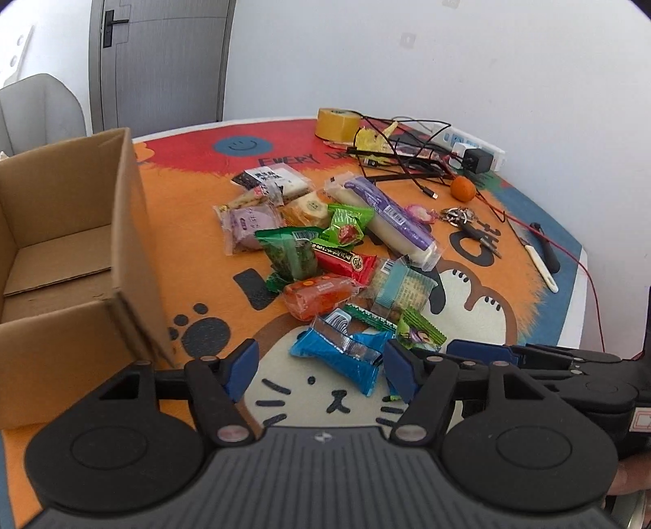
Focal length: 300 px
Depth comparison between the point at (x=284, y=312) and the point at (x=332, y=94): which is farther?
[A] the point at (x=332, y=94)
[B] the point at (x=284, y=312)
[A]
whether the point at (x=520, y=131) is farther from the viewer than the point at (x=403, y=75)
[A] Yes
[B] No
[B]
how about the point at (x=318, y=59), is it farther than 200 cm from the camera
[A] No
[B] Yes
[A]
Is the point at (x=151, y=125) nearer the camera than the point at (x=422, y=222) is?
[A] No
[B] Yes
[A]
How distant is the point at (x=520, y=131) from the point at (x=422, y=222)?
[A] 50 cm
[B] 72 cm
[A]
